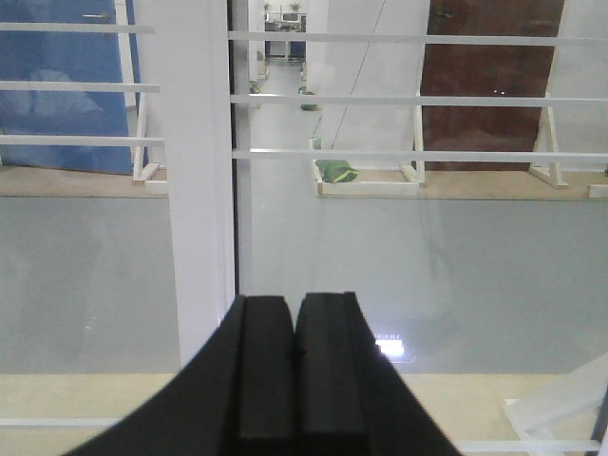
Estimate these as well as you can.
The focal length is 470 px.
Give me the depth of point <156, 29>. ~19.8in
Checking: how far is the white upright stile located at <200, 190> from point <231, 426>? ~19.9in
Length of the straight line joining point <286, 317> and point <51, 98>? ~24.0in
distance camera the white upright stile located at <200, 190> ~22.1in
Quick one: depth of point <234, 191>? ~22.3in
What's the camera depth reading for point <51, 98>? ~23.7in
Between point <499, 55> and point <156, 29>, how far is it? ~15.6in
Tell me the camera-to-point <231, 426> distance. ~2.8in
